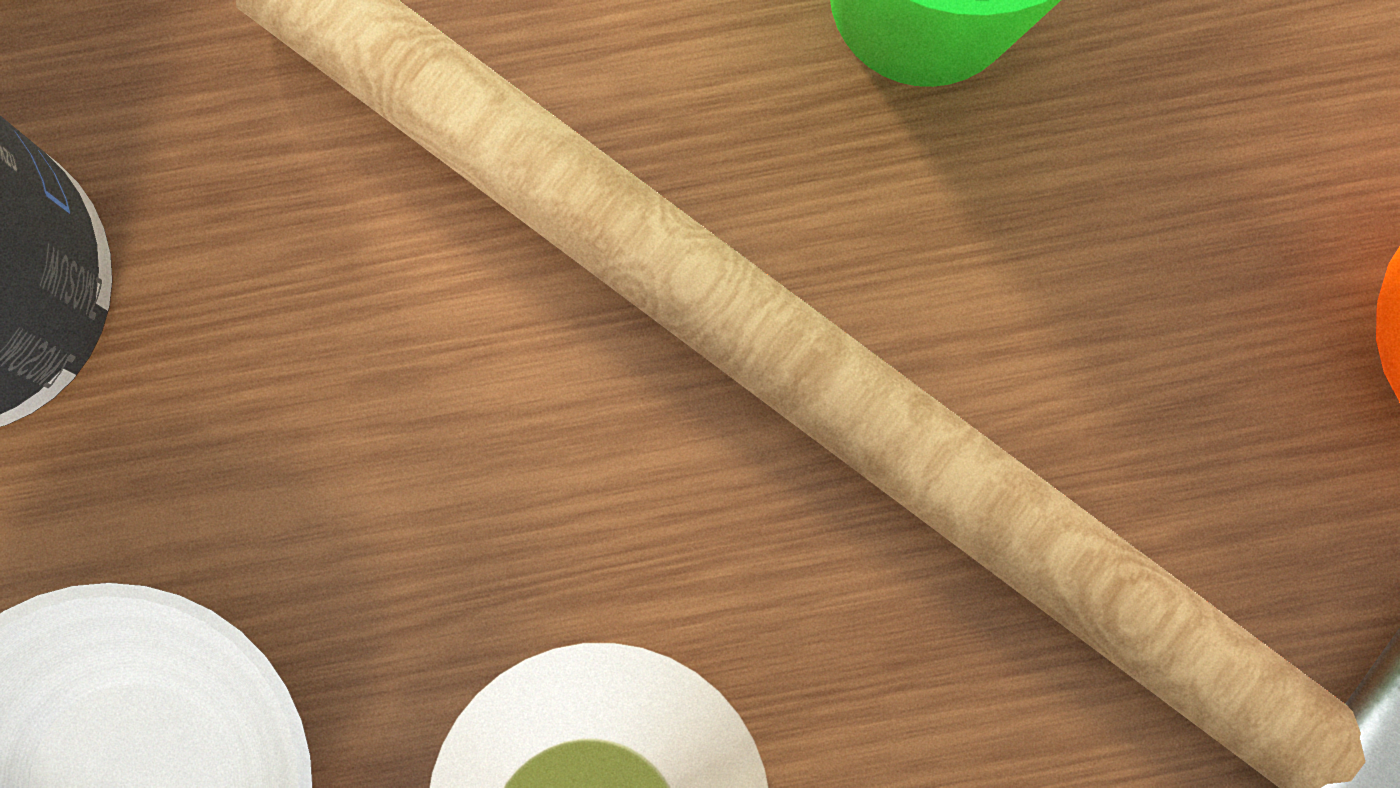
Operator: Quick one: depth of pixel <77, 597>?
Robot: 53.9 cm
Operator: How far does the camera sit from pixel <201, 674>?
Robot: 55.9 cm
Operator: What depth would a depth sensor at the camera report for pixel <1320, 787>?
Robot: 54.4 cm
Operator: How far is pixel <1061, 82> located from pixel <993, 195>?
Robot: 3.3 cm
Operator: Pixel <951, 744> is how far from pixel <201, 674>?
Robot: 17.8 cm
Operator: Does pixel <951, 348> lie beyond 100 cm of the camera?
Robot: no
